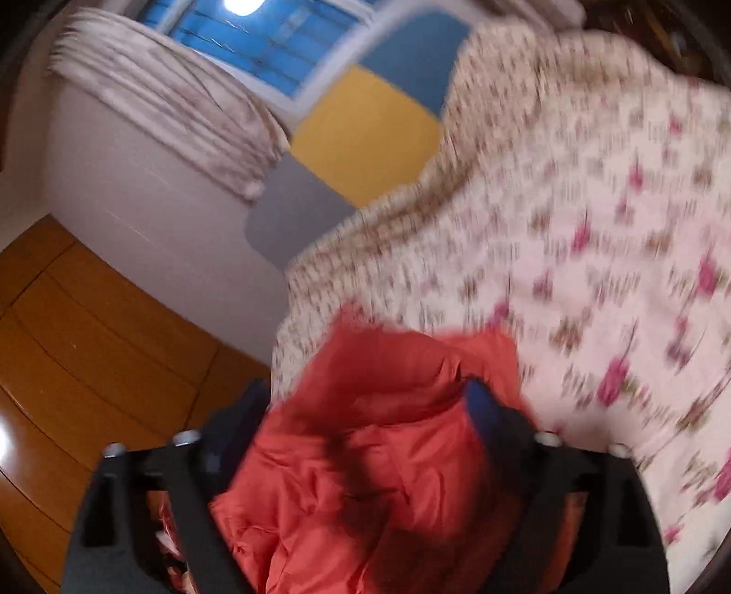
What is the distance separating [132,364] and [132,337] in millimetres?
187

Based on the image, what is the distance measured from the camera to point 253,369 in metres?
1.813

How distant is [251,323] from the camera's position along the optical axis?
5.577 feet

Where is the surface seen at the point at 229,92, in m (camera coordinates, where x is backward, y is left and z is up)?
(-0.812, 0.525, 0.809)

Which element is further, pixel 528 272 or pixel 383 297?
pixel 383 297

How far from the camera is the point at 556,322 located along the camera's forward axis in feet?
0.634

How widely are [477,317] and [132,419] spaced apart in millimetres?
1690

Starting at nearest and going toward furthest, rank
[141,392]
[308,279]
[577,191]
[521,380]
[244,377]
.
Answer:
1. [521,380]
2. [577,191]
3. [308,279]
4. [141,392]
5. [244,377]

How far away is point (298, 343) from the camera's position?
80.2 centimetres

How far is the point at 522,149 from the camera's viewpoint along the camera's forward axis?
17.67 inches

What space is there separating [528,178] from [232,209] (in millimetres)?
1305

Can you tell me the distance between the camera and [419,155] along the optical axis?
789 millimetres

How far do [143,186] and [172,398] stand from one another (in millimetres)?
1211

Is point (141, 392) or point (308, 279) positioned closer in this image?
point (308, 279)

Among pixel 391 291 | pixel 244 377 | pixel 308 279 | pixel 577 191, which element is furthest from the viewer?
pixel 244 377

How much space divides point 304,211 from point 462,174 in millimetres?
540

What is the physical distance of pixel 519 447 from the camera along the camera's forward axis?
63 millimetres

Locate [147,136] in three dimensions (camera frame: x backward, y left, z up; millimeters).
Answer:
(-967, 1109, 842)

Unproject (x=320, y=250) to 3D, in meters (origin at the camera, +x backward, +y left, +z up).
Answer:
(-0.961, 0.154, 0.159)

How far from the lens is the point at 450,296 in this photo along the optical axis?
32.5 centimetres

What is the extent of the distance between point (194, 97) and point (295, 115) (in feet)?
1.566

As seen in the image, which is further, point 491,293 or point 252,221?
point 252,221

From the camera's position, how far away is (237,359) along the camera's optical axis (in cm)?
177.6
